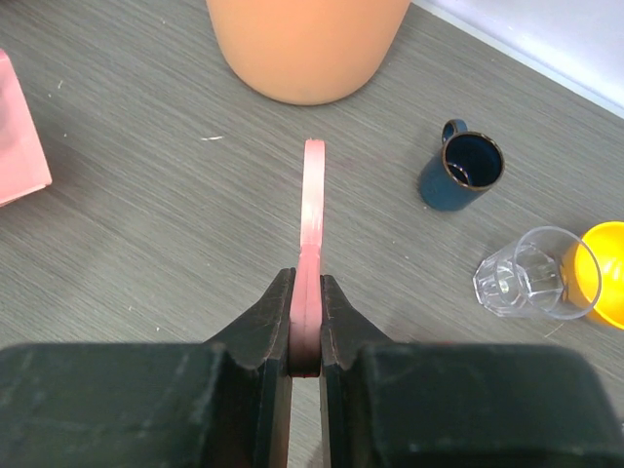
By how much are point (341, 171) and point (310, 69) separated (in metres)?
0.114

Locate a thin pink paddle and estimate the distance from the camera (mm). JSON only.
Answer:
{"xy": [312, 200], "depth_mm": 159}

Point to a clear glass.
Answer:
(522, 276)

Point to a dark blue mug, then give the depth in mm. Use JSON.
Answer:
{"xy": [463, 171], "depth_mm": 423}

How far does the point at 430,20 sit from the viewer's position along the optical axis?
513 mm

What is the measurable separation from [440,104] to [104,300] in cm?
44.1

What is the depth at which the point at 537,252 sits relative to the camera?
38.2cm

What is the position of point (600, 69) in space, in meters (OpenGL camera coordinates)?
(0.383, 0.219, -0.505)

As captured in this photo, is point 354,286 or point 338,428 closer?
point 338,428

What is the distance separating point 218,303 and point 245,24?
26.5cm

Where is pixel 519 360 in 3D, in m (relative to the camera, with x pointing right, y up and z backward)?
(0.018, -0.011, -0.033)

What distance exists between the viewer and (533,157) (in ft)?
1.537

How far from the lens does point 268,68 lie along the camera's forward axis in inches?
15.45

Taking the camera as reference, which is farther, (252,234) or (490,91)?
(490,91)

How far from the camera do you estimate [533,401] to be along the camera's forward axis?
1.23 inches

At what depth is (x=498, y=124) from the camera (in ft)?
1.567

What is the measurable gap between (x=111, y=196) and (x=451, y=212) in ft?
1.228

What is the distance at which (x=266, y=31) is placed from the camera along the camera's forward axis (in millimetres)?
342

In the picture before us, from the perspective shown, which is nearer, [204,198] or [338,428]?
[338,428]

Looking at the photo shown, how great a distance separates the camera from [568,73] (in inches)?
20.55
